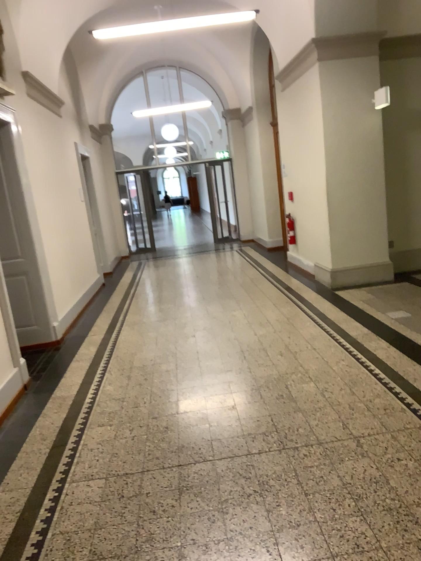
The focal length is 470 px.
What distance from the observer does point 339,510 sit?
210 cm

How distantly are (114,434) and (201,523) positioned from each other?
1.06 m

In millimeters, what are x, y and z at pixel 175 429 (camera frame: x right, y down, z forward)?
(-228, 955, 2975)

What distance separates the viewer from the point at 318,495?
2213 millimetres

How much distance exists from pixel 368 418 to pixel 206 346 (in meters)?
1.89

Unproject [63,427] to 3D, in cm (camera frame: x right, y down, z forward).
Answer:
(-100, 101, 318)

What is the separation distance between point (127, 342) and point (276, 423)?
2.31 m

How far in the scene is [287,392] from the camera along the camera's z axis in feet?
10.8

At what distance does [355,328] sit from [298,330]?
53 cm

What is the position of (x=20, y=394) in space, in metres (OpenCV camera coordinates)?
(-1.53, 0.93, 3.76)

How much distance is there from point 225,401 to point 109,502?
114 centimetres

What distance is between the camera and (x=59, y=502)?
7.88 ft

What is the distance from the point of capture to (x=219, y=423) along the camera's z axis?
2.99 meters

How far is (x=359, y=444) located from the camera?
2562 millimetres

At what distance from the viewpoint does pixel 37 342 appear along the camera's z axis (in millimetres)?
4801

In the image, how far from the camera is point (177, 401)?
3369 millimetres

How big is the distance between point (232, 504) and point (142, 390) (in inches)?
60.8

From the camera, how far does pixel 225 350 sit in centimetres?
425
